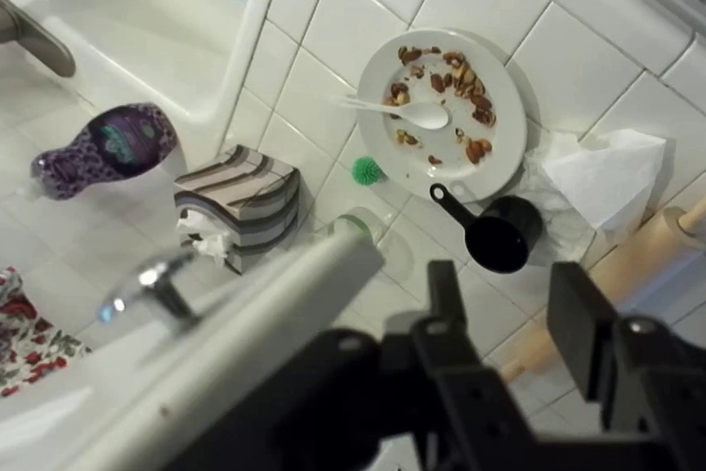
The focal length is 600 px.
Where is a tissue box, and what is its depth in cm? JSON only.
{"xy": [241, 189], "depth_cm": 79.7}
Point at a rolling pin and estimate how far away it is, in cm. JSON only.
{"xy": [662, 244], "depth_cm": 60.0}
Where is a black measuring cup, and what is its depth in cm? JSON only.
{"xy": [502, 232], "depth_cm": 67.1}
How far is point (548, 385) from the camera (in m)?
0.844
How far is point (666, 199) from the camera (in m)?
0.628
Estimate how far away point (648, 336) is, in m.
0.124
